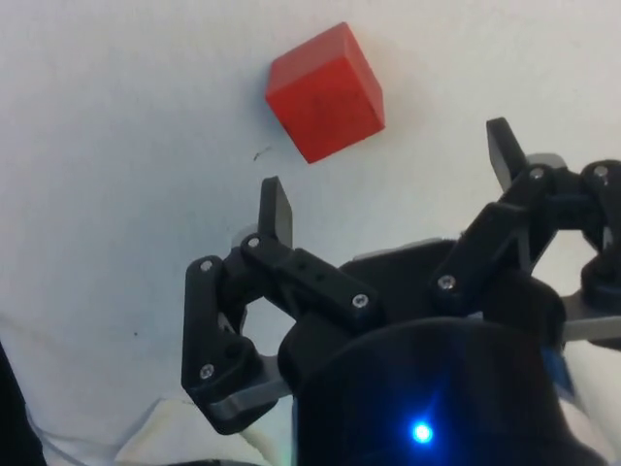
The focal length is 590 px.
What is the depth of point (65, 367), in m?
0.547
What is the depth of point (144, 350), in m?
0.526
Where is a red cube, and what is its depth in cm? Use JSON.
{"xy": [324, 91], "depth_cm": 31.3}
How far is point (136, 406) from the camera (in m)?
0.576
